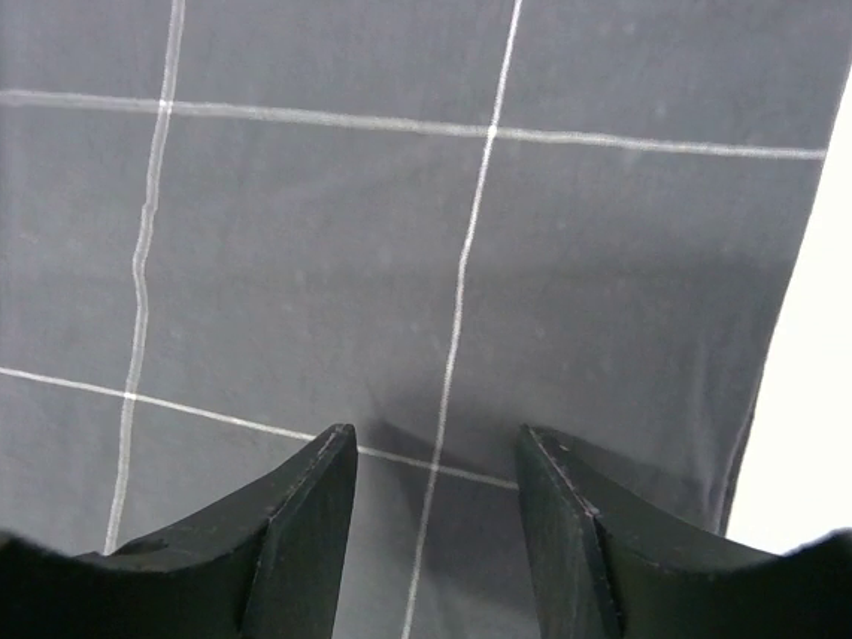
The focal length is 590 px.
(1) How far across, left or right, is the placemat @ 336,224 from the jaws?
a: 2.7 centimeters to the left
b: 2.7 centimeters to the right
Solution: a
(2) How far ahead, along the approach direction, is the placemat @ 336,224 from the gripper fingers?
a: 5.0 centimeters
b: 8.8 centimeters
Solution: a
